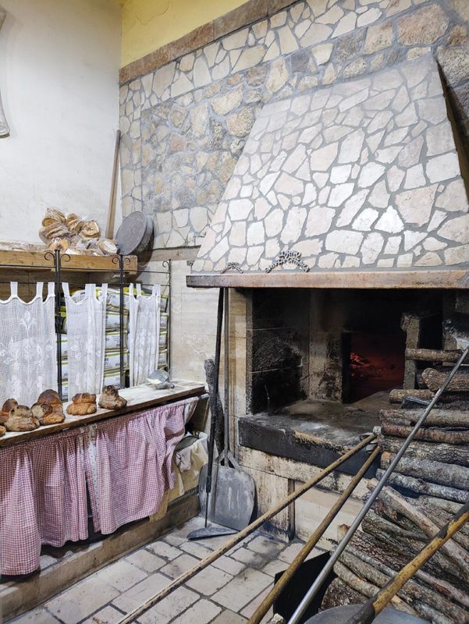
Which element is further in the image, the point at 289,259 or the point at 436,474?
the point at 289,259

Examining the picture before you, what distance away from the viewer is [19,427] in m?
3.14

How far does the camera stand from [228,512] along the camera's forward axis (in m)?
4.12

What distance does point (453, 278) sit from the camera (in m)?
2.54

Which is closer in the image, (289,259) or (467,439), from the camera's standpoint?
(467,439)

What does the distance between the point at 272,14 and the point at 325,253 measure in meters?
2.56

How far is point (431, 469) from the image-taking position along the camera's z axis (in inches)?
97.0

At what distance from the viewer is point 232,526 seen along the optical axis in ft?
13.4

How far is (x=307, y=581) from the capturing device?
234 cm

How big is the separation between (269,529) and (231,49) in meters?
4.66

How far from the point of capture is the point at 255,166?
400 cm

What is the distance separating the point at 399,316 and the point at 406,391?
1545mm

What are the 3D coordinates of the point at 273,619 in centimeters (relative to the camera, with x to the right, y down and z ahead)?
(15, 115, 166)

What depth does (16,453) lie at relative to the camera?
307 cm

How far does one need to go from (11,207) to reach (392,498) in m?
4.34

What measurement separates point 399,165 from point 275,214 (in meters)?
1.01

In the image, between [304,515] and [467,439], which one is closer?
[467,439]

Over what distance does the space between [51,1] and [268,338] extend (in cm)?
435

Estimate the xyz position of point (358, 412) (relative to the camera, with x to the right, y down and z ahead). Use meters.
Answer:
(1.21, 0.98, 4.36)

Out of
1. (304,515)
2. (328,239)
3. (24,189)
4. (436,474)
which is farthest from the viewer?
(24,189)

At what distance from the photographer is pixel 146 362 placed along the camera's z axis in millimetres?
4805

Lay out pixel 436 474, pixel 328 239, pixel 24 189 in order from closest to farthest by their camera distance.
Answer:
pixel 436 474
pixel 328 239
pixel 24 189

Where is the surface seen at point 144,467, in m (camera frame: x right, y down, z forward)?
(-0.78, 1.36, 3.88)
